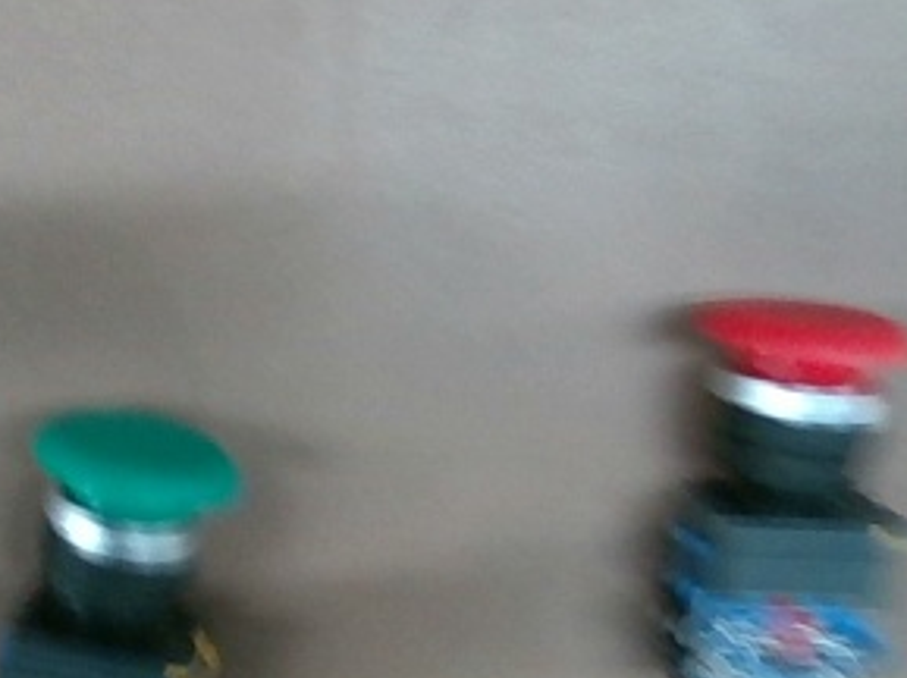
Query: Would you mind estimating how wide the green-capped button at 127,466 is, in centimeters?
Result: 3.5 cm
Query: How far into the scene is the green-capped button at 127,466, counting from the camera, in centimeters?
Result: 21.7 cm
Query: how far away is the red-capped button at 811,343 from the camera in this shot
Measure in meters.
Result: 0.211 m
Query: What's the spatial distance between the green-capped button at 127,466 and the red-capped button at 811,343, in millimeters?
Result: 122 mm
